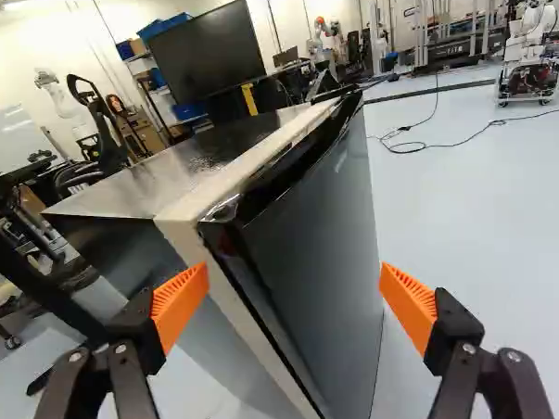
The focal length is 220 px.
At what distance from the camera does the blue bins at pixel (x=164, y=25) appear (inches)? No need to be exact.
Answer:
approximately 132 in
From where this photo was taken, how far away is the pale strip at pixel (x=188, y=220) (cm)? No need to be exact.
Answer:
approximately 17 cm
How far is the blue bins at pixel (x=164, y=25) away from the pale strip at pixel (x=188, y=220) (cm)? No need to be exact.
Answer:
approximately 445 cm
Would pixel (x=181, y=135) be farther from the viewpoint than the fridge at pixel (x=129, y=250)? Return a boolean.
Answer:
true
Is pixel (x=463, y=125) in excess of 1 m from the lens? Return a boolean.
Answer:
true
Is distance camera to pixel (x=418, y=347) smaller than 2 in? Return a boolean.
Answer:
false
